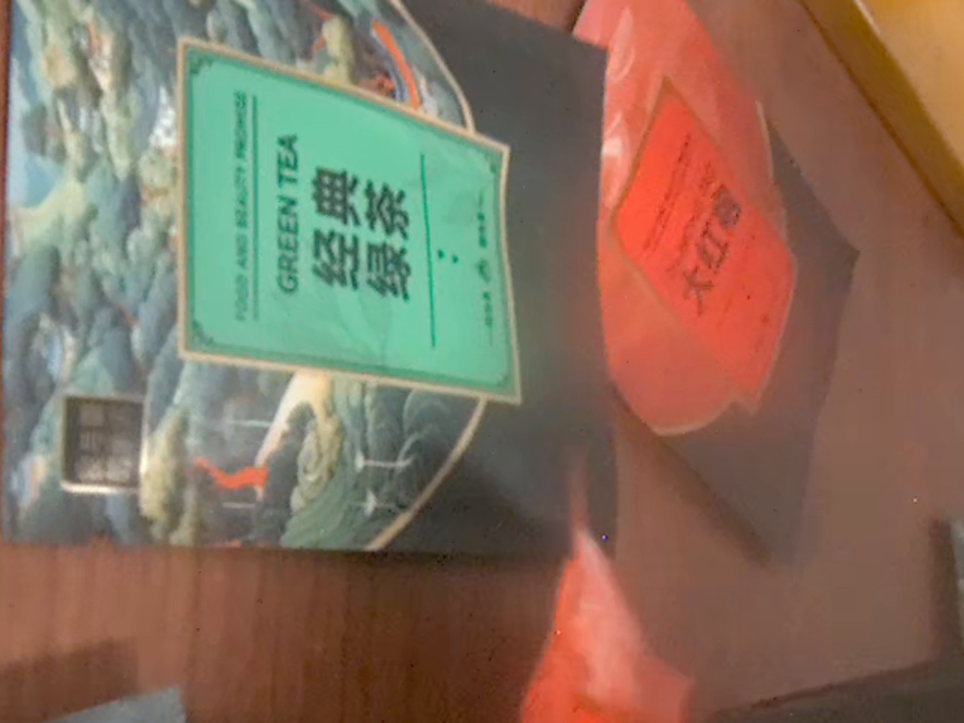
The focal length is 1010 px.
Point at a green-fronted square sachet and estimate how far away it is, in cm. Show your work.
Position in the image: (350, 269)
Edges: (328, 370), (367, 95)
Size in pixels = √((367 − 328)² + (370 − 95)²) = 278 px
Real size ≈ 3.8 cm
Depth = focal length × real size ÷ size in pixels = 1010 × 3.8 ÷ 278 = 13.8 cm
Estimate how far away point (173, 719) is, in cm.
11.5
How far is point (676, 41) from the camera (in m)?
0.194
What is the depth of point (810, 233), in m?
0.221
